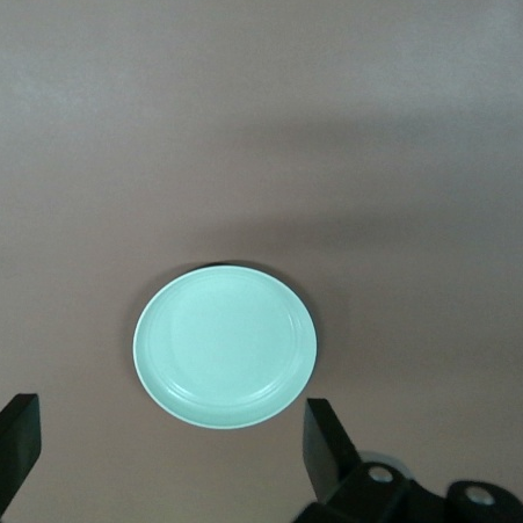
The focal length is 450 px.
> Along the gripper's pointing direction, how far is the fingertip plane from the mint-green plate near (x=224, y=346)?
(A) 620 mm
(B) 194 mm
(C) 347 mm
(C) 347 mm
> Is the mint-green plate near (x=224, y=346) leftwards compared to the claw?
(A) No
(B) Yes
(A) No
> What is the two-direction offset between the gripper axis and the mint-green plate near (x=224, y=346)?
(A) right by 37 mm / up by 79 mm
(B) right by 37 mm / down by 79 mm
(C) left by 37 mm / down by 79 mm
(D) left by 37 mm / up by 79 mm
(B) right by 37 mm / down by 79 mm
